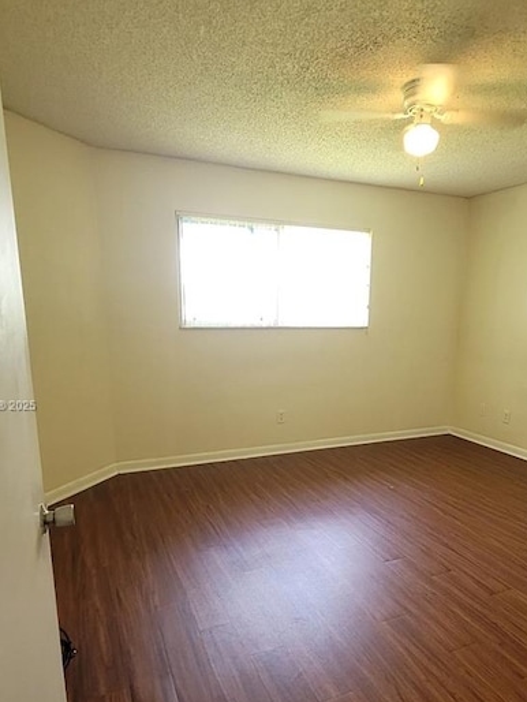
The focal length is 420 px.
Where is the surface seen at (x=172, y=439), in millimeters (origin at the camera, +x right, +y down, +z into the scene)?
(-797, 839, 3788)

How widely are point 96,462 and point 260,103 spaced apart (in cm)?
279

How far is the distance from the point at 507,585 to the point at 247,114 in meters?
3.04

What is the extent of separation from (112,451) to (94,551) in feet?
4.17

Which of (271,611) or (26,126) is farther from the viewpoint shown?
(26,126)

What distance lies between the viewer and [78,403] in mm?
3308

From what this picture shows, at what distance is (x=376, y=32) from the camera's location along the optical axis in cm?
191

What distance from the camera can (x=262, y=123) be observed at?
9.50 feet

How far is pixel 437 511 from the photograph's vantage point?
9.28ft

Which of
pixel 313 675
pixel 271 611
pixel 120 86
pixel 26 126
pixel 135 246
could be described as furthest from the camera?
pixel 135 246

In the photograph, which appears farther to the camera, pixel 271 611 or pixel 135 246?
pixel 135 246

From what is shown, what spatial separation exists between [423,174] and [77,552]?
392 cm

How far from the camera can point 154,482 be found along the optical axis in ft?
11.2

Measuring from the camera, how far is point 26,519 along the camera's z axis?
34.1 inches

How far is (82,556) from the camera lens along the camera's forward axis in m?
2.36

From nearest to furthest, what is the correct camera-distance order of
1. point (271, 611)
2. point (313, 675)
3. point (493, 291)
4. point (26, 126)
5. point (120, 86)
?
point (313, 675) < point (271, 611) < point (120, 86) < point (26, 126) < point (493, 291)

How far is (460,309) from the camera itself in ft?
15.3

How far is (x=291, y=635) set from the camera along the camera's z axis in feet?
5.51

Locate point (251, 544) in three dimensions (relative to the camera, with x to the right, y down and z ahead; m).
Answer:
(-0.06, 1.20, 2.45)

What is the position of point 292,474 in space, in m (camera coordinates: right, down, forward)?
(0.27, 1.12, 3.56)

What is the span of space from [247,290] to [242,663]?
2999 mm

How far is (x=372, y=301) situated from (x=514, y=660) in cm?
333

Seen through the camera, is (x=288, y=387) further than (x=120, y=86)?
Yes
